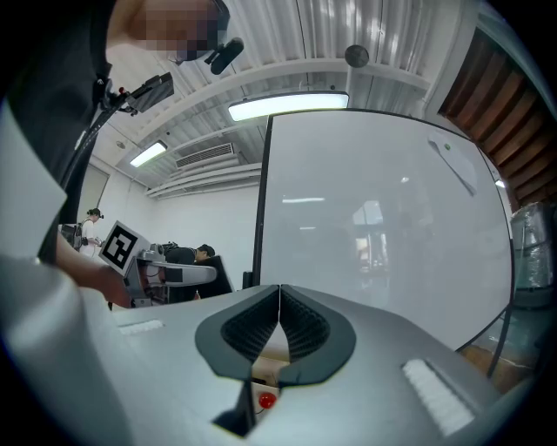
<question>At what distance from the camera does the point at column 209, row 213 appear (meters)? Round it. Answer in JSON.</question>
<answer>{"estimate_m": 2.5}</answer>
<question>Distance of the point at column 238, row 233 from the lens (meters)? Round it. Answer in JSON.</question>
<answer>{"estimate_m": 2.3}</answer>
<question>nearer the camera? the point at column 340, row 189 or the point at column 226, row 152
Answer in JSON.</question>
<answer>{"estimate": "point at column 340, row 189"}</answer>
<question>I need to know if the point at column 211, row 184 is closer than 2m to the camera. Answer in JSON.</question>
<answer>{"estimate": false}</answer>
